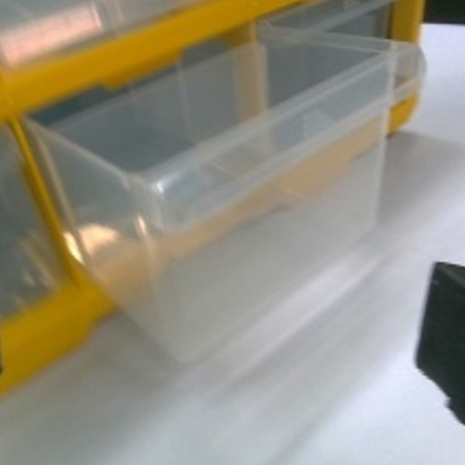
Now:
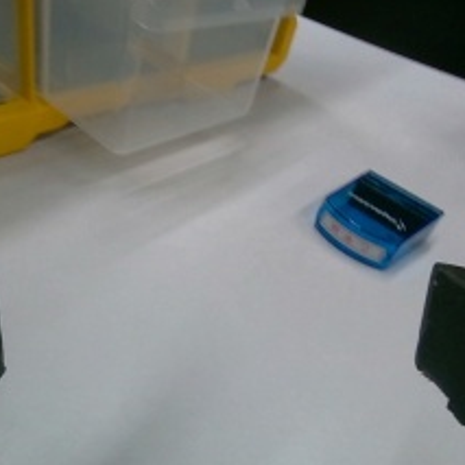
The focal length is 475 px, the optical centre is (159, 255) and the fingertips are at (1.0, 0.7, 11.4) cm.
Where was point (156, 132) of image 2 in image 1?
[234, 314]
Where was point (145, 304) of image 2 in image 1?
out of view
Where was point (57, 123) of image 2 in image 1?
[111, 305]
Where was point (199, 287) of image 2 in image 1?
out of view
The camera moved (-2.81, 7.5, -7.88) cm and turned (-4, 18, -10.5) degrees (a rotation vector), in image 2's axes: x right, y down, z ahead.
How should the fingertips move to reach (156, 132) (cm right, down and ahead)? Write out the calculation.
In image 1: (234, 314)
Lens distortion: small
With the camera's turn undone = (234, 314) rotated by (4, -18, 10.5) degrees = (75, 279)
Disparity in y = 279 - 132 = 147 px
Pixels from centre = 279 - 255 = 24 px
Depth = (focal length * move down - pixels from centre * move ahead) / disparity = (475 * 7.5 - 24 * (-7.88)) / 147 = (3562.5 - (-189.12)) / 147 = 3751.62 / 147 = 25.5 cm
Right of the camera = (x - centre x) * depth / focal length = (156 - 159) * 25.5 / 475 = -0.2 cm
Down from the camera = (y - centre y) * depth / focal length = (132 - 255) * 25.5 / 475 = -6.6 cm
Offset = (right, down, depth) - fingertips = (-0.2, -6.6, 25.5) - (1.0, 0.7, 11.4) = (-1.2, -7.3, 14.1) cm
Between the fingers? no
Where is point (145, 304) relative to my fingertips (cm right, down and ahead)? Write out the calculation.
In image 1: out of view, so can't triangulate
Depth: about 20.9 cm
Right of the camera = (x - centre x) * depth / focal length = (145 - 159) * 20.9 / 475 = -0.6 cm
Down from the camera = (y - centre y) * depth / focal length = (304 - 255) * 20.9 / 475 = 2.2 cm
Offset = (right, down, depth) - fingertips = (-0.6, 2.2, 20.9) - (1.0, 0.7, 11.4) = (-1.6, 1.5, 9.5) cm
Between the fingers? no
